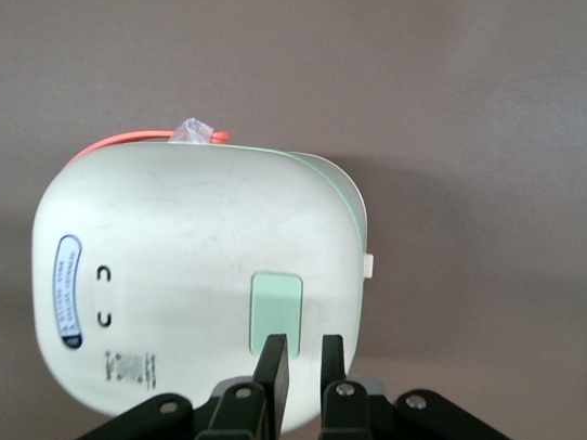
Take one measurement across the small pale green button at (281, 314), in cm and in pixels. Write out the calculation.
True size ≈ 2.6 cm
Opposite edges: (251, 313), (300, 315)
Size in the image = √((300 - 251)² + (315 - 313)²) = 49 px
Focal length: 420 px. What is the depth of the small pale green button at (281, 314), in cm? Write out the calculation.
Distance from the camera = focal length · true size / size in the image = 420 · 2.6 / 49 = 22.3 cm
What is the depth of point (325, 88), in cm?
37.3
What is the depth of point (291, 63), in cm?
37.5
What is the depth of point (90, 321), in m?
0.232
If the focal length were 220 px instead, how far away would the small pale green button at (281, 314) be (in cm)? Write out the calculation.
Distance from the camera = focal length · true size / size in the image = 220 · 2.6 / 49 = 11.7 cm
